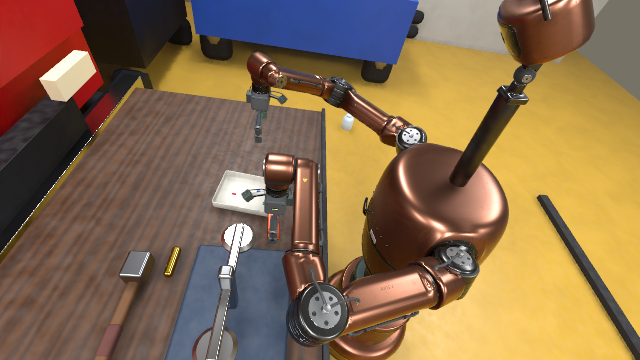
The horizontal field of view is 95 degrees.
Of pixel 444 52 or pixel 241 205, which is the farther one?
pixel 444 52

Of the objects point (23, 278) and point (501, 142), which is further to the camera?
point (501, 142)

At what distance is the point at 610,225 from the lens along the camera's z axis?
2679 mm

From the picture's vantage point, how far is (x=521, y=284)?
213.1 centimetres

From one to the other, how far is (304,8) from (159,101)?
1987 millimetres

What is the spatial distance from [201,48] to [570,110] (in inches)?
191.51

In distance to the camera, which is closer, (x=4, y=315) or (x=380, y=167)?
(x=4, y=315)

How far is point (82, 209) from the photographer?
3.625 feet

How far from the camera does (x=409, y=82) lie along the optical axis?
12.704 feet

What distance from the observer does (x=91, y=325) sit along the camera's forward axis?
86.9 centimetres

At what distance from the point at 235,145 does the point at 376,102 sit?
2.36 m

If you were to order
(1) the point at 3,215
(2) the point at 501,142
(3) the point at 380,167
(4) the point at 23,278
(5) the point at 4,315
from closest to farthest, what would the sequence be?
(5) the point at 4,315 < (4) the point at 23,278 < (1) the point at 3,215 < (3) the point at 380,167 < (2) the point at 501,142

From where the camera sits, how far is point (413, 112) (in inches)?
134.30

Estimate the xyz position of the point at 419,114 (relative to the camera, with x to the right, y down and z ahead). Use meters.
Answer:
(1.145, -0.754, 3.403)

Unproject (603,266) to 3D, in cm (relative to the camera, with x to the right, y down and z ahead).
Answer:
(225.8, 68.9, 235.6)

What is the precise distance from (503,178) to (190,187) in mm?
2850

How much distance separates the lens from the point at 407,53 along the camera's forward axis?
4.46m

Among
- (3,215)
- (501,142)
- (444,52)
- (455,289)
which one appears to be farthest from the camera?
(444,52)

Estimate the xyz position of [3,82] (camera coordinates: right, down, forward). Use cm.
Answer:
(-122.0, -37.6, 114.1)

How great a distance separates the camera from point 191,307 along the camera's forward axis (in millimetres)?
916

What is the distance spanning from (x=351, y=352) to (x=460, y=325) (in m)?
0.82

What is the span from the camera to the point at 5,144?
117.1 centimetres

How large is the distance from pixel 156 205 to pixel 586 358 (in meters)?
2.62
